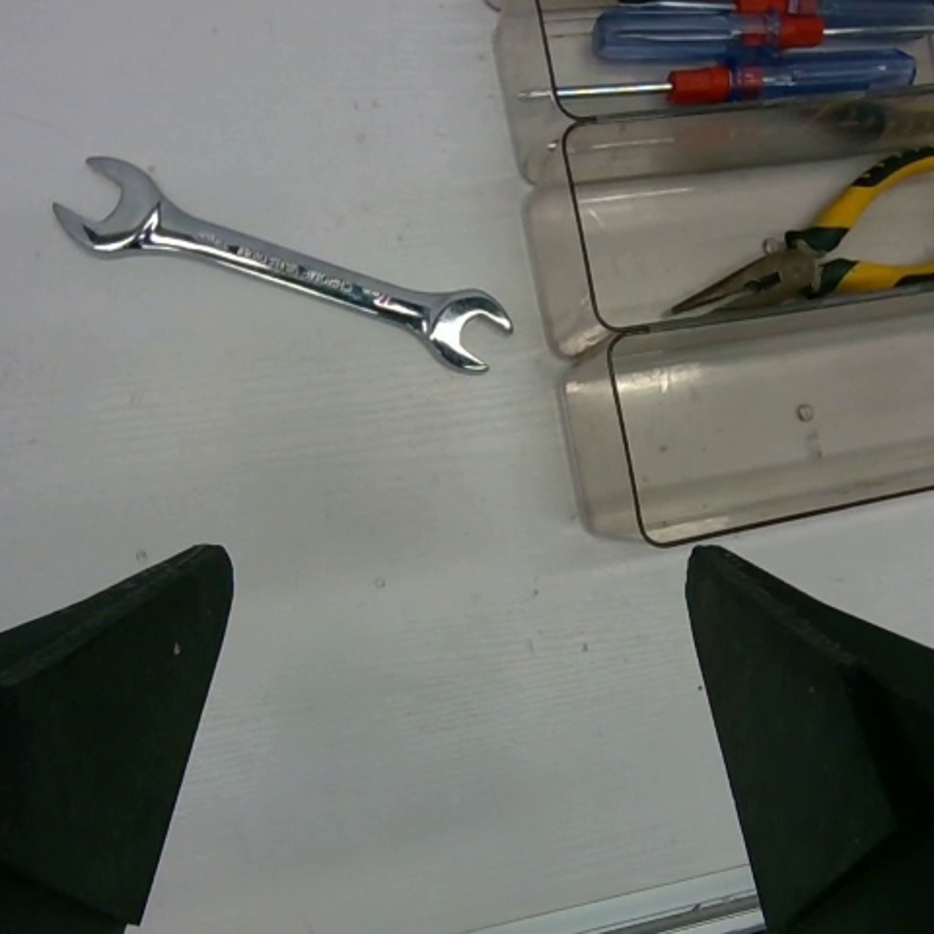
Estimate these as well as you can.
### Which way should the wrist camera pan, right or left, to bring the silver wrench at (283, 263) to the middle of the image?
left

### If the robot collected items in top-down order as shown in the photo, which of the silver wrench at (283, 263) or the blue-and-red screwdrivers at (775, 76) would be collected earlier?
the blue-and-red screwdrivers

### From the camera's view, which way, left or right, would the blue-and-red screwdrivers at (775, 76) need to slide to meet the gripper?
left

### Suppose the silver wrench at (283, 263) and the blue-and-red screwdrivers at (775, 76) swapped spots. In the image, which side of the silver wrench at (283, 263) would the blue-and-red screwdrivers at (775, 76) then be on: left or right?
left

